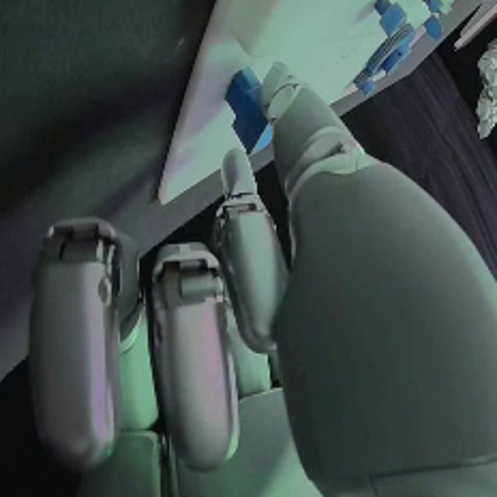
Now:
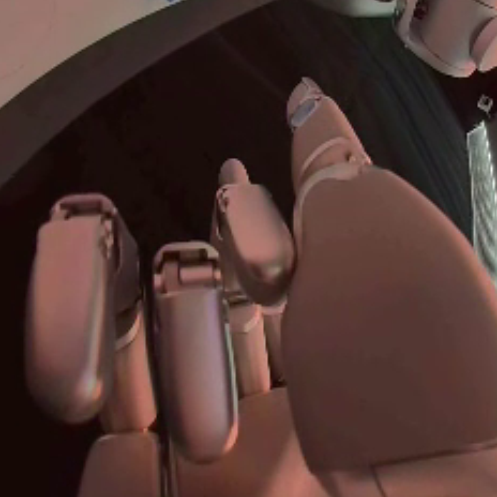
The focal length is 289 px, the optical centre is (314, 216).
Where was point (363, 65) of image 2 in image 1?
[434, 145]
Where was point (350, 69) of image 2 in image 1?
[423, 148]
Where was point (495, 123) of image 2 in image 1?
out of view
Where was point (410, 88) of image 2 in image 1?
[473, 169]
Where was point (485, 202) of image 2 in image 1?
out of view
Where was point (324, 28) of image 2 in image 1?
[402, 107]
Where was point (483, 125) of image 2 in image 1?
out of view
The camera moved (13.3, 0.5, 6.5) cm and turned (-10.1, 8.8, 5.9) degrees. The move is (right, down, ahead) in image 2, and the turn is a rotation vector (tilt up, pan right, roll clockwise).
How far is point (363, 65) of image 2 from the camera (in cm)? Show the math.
Match in image 1: (434, 145)
Lens distortion: too large to triangulate
Depth ≈ 154.1 cm
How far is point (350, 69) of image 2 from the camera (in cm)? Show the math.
Match in image 1: (423, 148)
Lens distortion: too large to triangulate
Depth ≈ 141.2 cm
